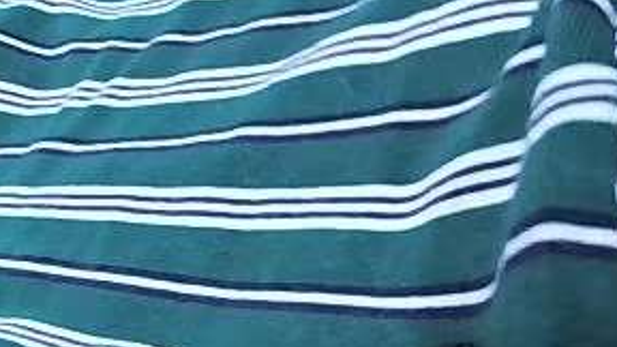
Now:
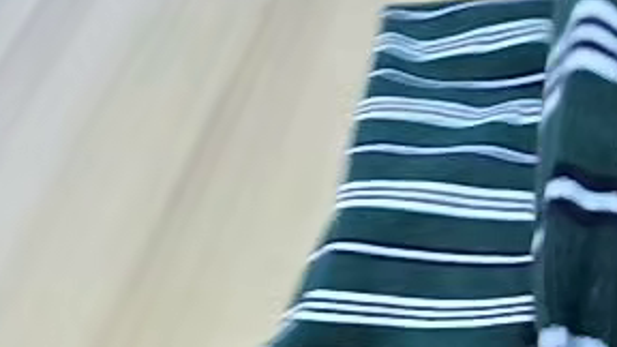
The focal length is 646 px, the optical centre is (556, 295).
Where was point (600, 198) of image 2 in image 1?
moved
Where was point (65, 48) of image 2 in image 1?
out of view
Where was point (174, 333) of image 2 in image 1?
out of view
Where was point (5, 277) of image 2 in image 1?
out of view
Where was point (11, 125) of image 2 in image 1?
out of view
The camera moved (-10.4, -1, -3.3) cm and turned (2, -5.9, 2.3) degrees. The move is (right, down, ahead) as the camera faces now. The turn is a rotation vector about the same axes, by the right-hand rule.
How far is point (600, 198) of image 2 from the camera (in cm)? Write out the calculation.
Match in image 1: it moved, so can't triangulate
Depth ≈ 8.6 cm
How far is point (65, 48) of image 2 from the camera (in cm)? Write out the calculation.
Match in image 1: out of view, so can't triangulate
Depth ≈ 44.2 cm
